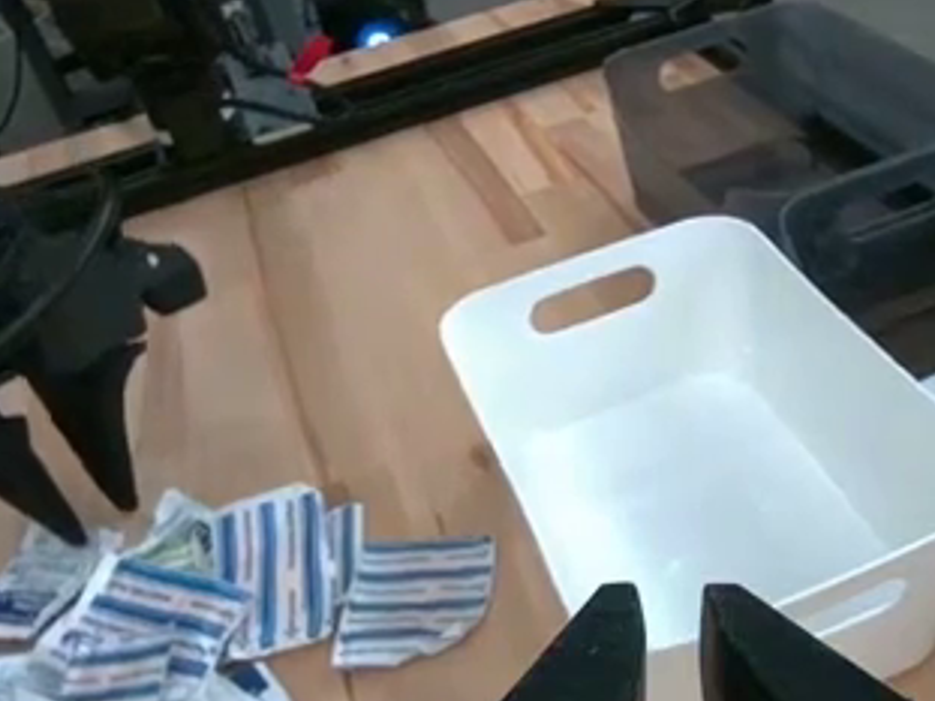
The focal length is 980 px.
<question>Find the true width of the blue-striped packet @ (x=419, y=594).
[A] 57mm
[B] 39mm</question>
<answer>A</answer>
